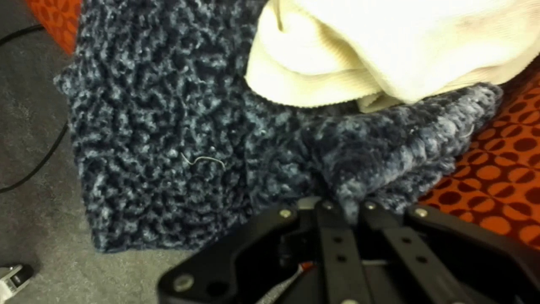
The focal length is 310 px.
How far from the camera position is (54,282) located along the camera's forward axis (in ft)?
2.839

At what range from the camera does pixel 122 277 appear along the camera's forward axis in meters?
0.894

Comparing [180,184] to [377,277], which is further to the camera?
[180,184]

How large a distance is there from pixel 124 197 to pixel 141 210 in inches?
0.52

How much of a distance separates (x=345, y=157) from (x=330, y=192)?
0.017 m

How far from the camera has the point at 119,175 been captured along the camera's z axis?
18.5cm

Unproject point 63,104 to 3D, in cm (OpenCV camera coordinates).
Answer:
(-51.6, -12.1, 77.1)

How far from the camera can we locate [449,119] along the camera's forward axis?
161mm

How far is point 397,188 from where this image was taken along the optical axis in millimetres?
152

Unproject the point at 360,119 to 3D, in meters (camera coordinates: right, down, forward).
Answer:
(0.043, -0.016, 0.150)

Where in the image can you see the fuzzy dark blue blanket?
[164, 127]

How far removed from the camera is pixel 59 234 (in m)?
0.840

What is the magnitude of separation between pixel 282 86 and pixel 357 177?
0.064 m

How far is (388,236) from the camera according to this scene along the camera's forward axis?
99mm

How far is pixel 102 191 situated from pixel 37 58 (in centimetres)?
75.7

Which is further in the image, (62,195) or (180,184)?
(62,195)

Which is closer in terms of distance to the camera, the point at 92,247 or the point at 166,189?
the point at 166,189

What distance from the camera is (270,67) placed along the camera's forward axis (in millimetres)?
164
